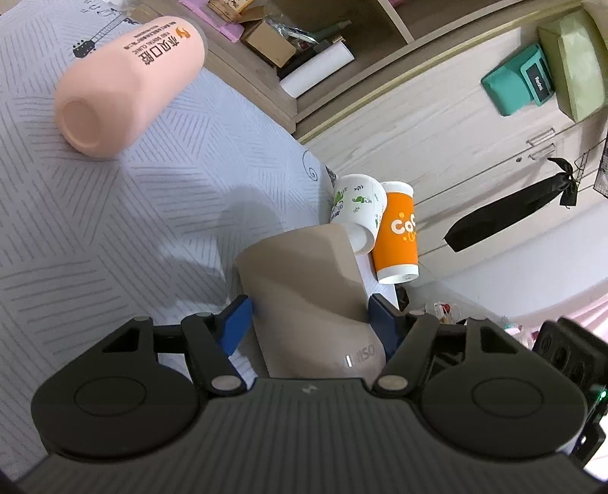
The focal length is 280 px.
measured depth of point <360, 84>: 55.3 cm
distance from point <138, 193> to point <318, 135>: 50.5 cm
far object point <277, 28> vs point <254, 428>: point <277, 28>
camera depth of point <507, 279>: 114.1 cm
